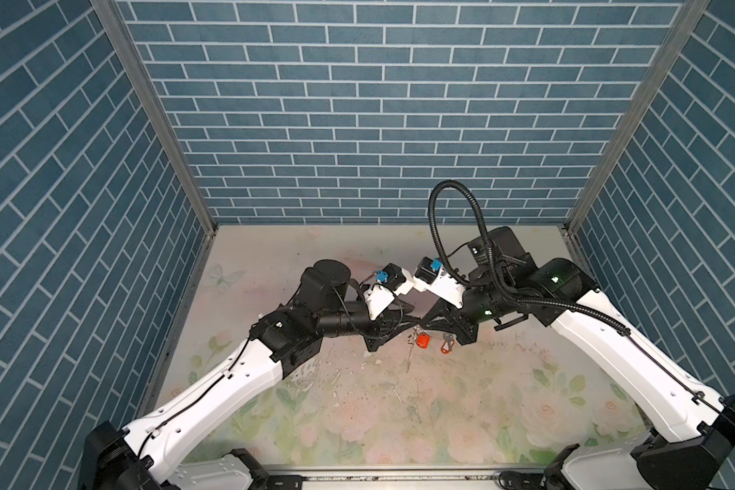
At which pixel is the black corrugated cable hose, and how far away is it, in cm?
(522, 301), 50.3 cm
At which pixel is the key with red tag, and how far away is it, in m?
(447, 347), 0.957 m
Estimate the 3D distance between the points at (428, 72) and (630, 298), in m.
0.778
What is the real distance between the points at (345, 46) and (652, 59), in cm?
70.5
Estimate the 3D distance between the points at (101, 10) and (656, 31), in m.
1.168
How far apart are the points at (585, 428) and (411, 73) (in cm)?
89.8
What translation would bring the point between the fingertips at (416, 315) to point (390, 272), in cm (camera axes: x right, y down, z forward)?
-5.1, -8.1, -10.3
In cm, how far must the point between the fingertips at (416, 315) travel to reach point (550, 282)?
25.9
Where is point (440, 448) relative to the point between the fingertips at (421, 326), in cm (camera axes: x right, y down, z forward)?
5.5, 28.5, 12.4
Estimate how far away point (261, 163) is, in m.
1.088
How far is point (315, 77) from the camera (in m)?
0.903
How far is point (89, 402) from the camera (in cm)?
74.3
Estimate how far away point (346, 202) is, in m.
1.203
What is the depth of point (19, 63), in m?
0.599
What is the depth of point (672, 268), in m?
0.854
